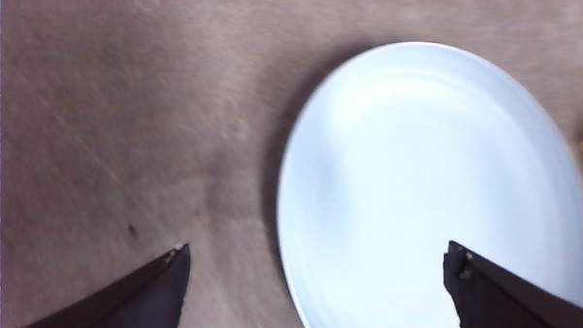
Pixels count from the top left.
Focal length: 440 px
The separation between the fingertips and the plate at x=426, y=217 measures 0.14 meters.
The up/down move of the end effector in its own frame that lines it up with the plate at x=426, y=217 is 0.04 meters down.
